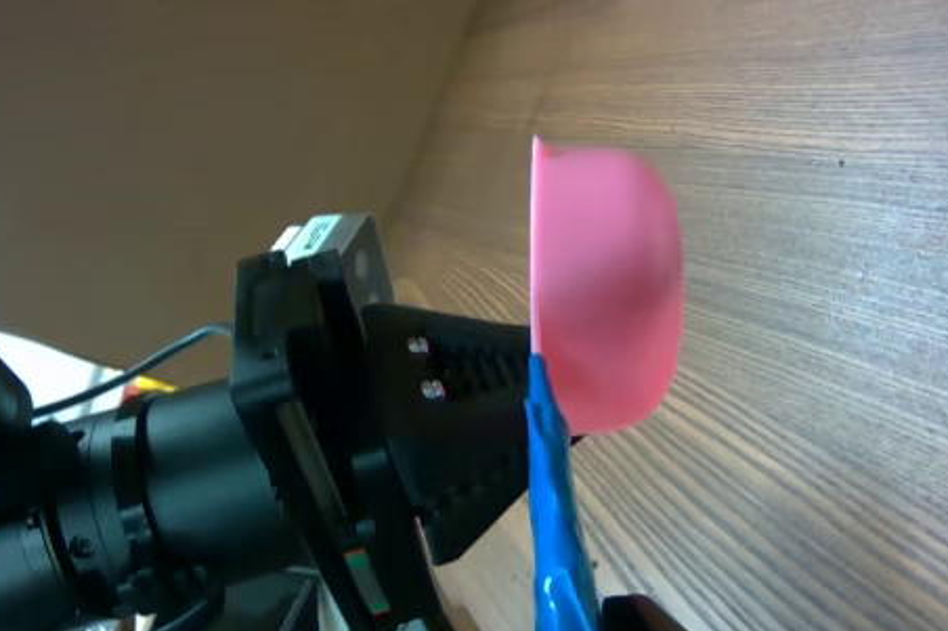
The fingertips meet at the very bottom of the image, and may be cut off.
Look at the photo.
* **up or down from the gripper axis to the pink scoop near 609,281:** up
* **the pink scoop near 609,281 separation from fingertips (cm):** 8.2
